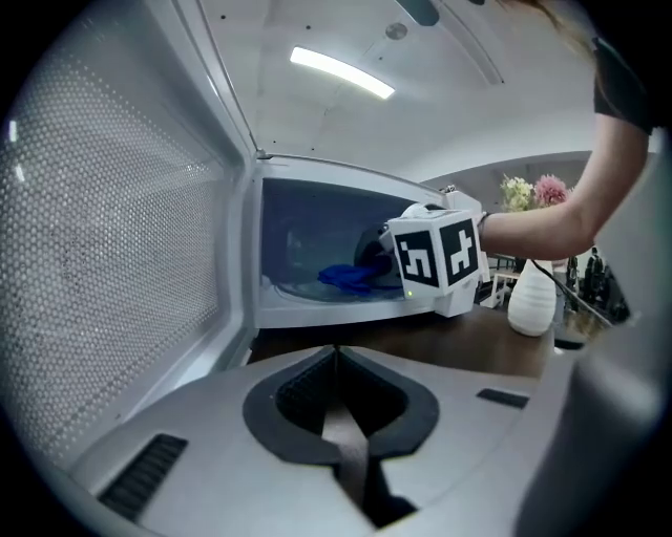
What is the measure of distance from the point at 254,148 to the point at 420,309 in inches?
14.51

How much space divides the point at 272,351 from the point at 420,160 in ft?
11.480

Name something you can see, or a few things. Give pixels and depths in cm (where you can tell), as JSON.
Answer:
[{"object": "white vase", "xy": [532, 299]}, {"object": "blue cloth", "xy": [352, 278], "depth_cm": 27.0}, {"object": "open door", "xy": [116, 242]}]

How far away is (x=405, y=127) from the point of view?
95.47 inches

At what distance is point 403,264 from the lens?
16.2 centimetres

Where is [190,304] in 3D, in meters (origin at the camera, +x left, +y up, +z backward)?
(0.099, -0.025, -0.084)

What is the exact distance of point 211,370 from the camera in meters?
0.081

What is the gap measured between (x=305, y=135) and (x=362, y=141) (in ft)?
4.859

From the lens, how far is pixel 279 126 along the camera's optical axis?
9.522ft

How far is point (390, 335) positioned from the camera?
0.789ft

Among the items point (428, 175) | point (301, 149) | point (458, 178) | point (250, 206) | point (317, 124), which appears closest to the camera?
point (250, 206)

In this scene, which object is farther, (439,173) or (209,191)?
(439,173)

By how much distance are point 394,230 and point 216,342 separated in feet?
0.645

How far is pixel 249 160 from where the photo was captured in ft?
0.454

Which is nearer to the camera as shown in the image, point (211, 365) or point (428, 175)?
point (211, 365)

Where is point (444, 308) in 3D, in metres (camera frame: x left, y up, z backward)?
(-0.218, -0.082, -0.278)

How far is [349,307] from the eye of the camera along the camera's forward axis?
0.770ft

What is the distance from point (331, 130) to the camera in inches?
121.87
